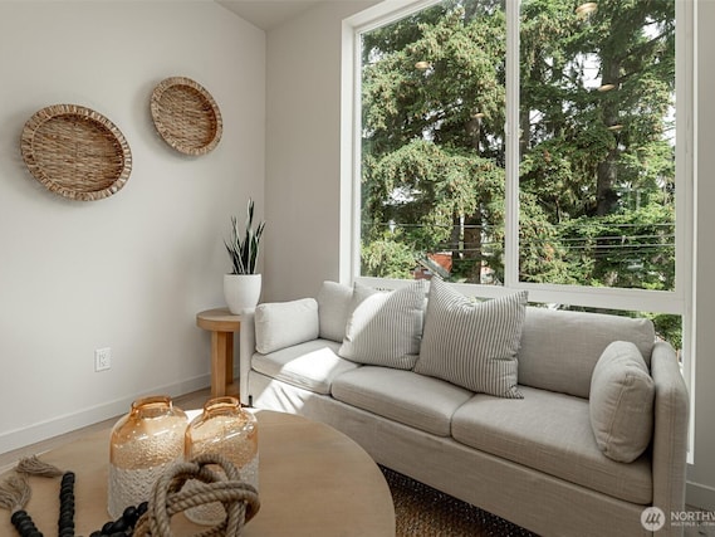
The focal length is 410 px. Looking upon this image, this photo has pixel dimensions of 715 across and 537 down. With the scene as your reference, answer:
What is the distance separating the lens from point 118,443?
90 centimetres

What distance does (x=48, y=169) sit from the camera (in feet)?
7.00

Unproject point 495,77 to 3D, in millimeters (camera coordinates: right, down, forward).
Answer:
(818, -1131, 2407)

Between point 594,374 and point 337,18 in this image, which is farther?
point 337,18

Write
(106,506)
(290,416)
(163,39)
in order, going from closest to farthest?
(106,506) → (290,416) → (163,39)

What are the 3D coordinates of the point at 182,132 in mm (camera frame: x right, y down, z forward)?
(-1201, -933, 2777)

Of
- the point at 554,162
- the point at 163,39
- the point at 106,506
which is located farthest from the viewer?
the point at 163,39

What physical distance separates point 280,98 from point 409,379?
249 centimetres

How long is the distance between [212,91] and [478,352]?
2.60 metres

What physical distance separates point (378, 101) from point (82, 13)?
185 centimetres

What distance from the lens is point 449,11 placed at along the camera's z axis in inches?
102

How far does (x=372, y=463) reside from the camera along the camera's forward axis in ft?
3.81

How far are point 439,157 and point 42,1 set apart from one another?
7.72 feet

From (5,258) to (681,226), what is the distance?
10.7 feet

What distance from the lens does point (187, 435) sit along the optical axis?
3.00ft

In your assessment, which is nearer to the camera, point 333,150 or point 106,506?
point 106,506

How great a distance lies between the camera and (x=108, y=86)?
241 centimetres

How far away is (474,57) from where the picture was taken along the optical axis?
2488 millimetres

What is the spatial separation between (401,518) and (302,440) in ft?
2.20

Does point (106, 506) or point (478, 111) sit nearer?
point (106, 506)

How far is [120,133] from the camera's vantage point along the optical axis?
2405 mm

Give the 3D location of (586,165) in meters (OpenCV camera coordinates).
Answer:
(1.18, -0.53, 2.11)

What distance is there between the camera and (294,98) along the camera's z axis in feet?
10.4
